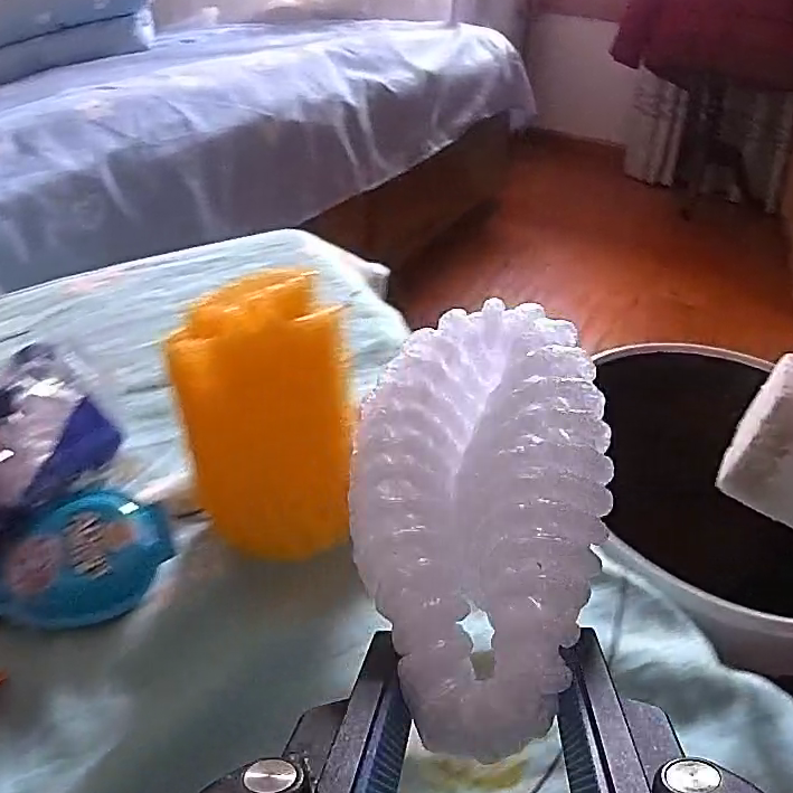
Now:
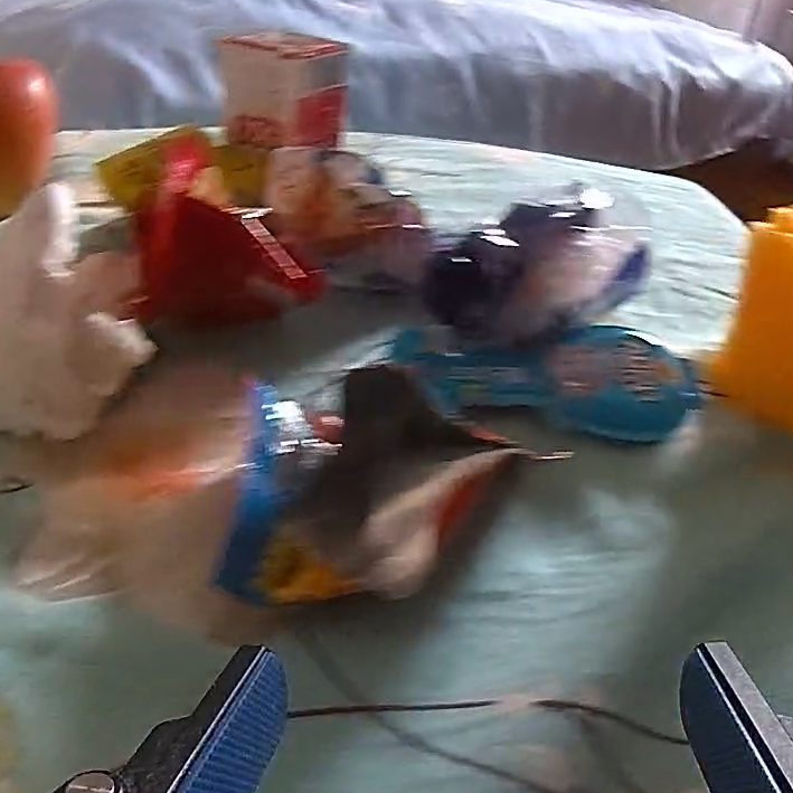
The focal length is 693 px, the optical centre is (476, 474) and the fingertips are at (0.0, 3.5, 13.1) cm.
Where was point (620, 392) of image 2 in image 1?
[71, 576]
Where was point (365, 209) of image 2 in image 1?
out of view
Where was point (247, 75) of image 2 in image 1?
out of view
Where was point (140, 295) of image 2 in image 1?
out of view
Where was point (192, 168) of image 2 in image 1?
out of view
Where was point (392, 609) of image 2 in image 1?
out of view
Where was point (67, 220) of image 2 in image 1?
out of view
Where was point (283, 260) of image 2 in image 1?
out of view
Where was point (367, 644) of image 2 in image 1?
out of view
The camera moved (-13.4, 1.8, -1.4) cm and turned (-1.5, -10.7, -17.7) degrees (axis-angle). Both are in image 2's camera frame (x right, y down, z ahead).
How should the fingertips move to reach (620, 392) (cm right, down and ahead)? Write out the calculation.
Same point in image 1: (71, 576)
Lens distortion: too large to triangulate
Depth ≈ 21.2 cm
Right of the camera = (x − centre x) × depth ÷ focal length = (620 − 476) × 21.2 ÷ 693 = 4.4 cm
Down from the camera = (y − centre y) × depth ÷ focal length = (392 − 474) × 21.2 ÷ 693 = -2.5 cm
From the fingertips = (right, down, depth) − fingertips = (4.4, -2.5, 21.2) − (0.0, 3.5, 13.1) = (4.4, -6.0, 8.1) cm
Between the fingers? no
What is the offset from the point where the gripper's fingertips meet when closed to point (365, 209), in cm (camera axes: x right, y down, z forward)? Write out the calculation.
Same point in image 1: out of view, so can't triangulate
Depth ≈ 21.7 cm
Right of the camera ≈ -3.7 cm
Down from the camera ≈ -8.8 cm
From the fingertips = (right, down, depth) − fingertips = (-3.7, -8.8, 21.7) − (0.0, 3.5, 13.1) = (-3.7, -12.3, 8.6) cm
Between the fingers? no
